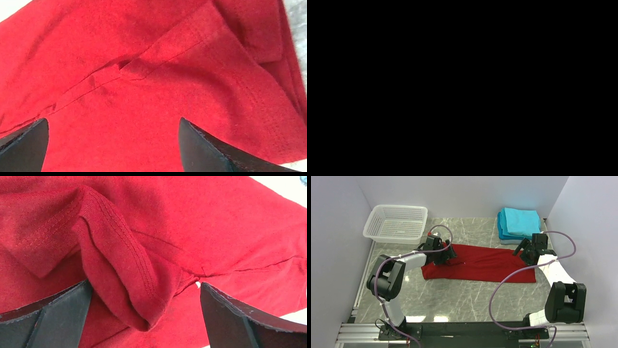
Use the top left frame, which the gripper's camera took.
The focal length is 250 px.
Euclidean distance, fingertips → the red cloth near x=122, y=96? 9.4 cm
